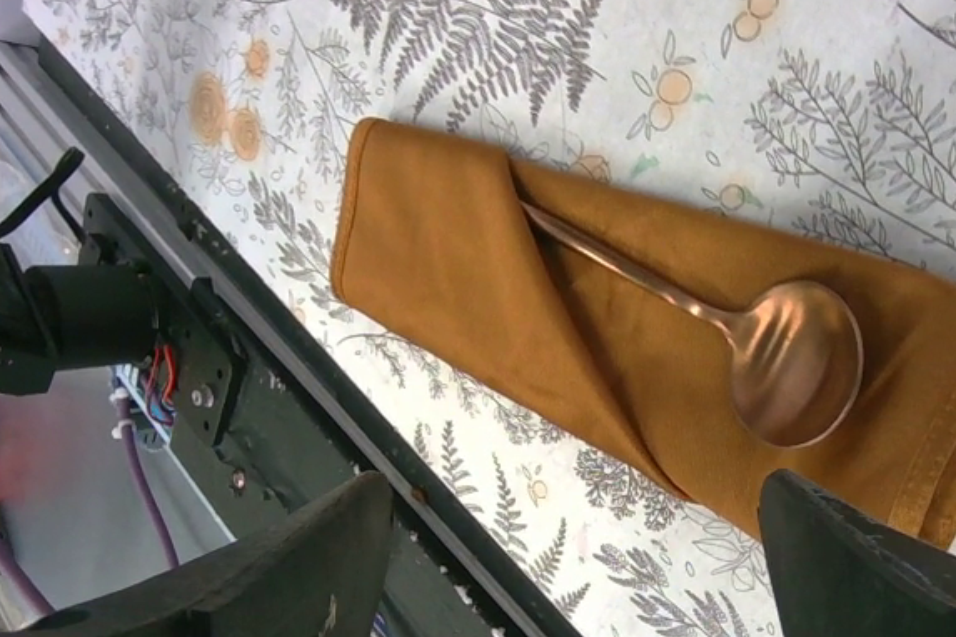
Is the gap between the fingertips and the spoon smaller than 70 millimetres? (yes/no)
no

